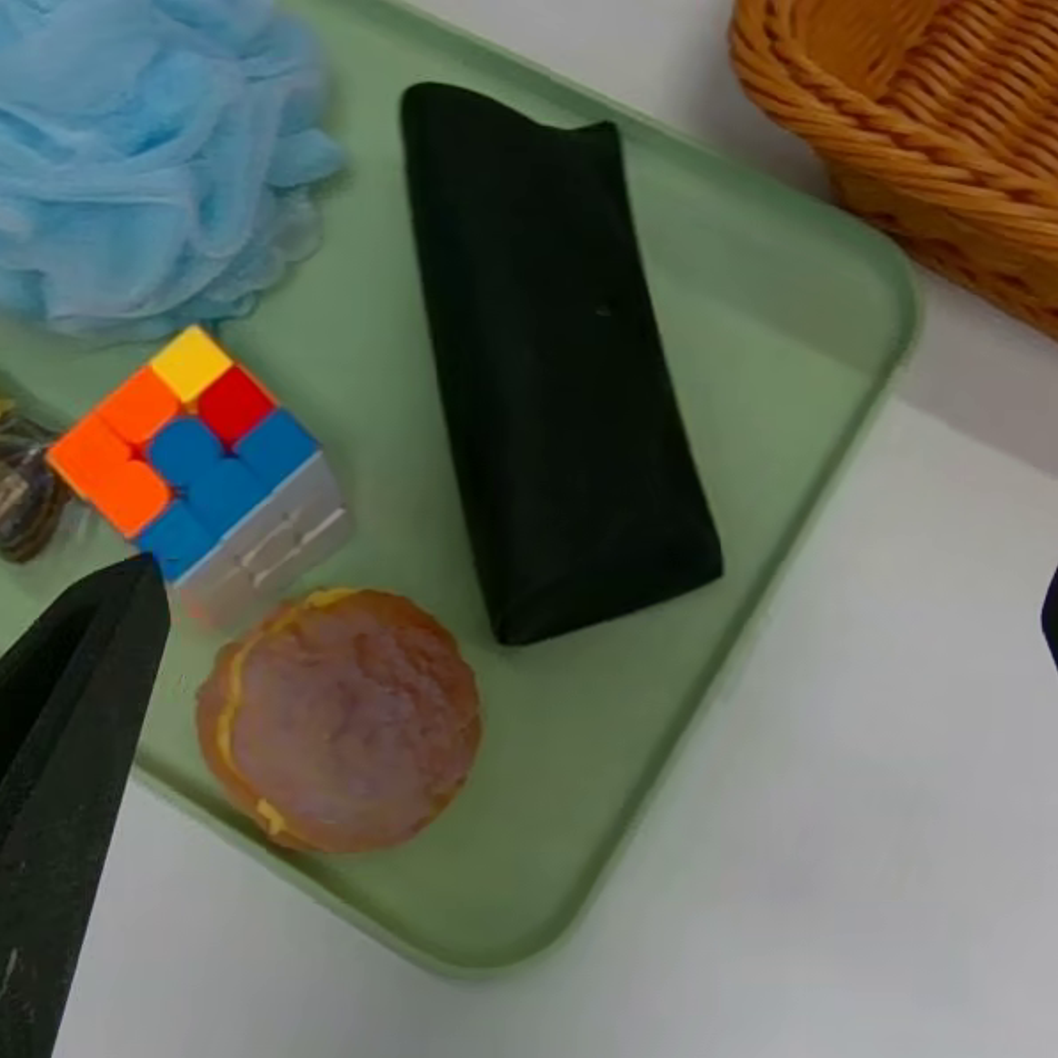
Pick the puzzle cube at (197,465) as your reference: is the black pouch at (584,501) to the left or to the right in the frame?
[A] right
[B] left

A

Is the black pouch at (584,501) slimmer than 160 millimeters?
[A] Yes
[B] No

A

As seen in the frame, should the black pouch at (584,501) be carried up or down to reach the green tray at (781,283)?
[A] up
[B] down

A

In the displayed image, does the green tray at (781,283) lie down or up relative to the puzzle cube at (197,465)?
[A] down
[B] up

B

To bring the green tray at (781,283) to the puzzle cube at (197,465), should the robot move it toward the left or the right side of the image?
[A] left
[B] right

A

